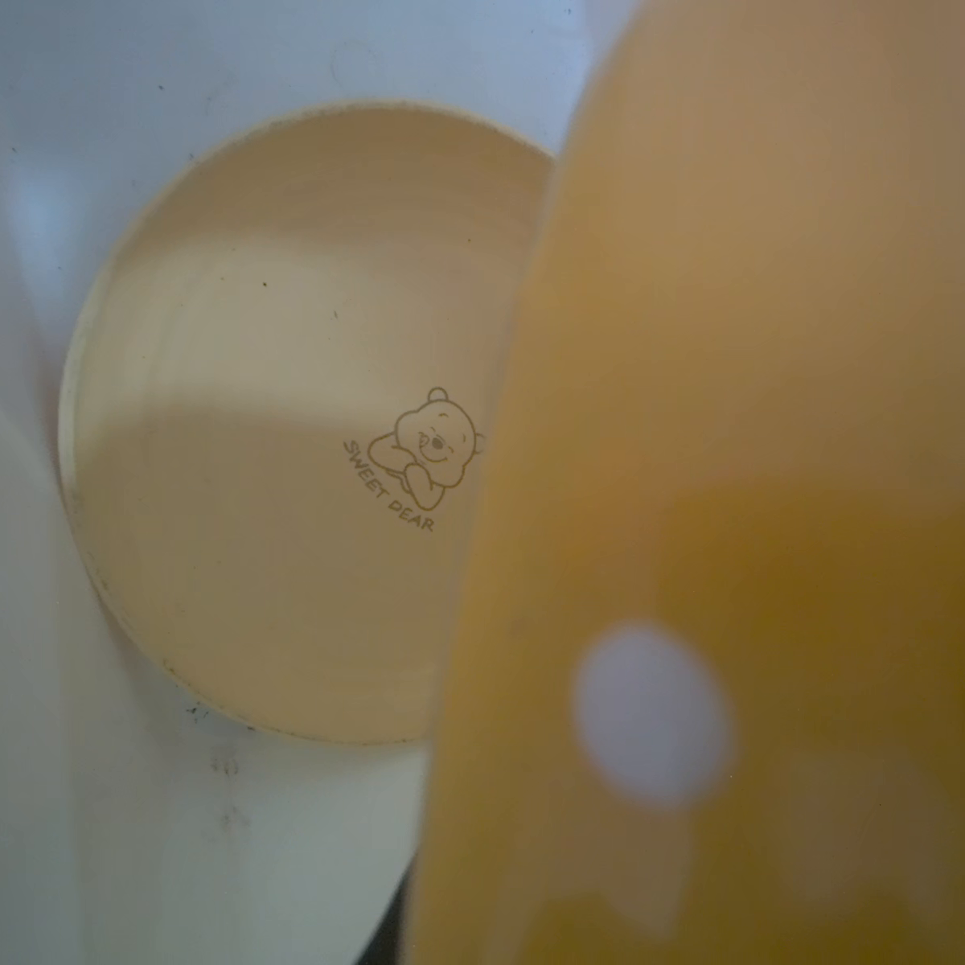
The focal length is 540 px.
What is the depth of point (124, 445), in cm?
14.9
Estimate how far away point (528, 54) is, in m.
0.204
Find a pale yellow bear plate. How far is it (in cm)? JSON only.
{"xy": [288, 346], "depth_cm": 16.7}
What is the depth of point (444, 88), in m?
0.189
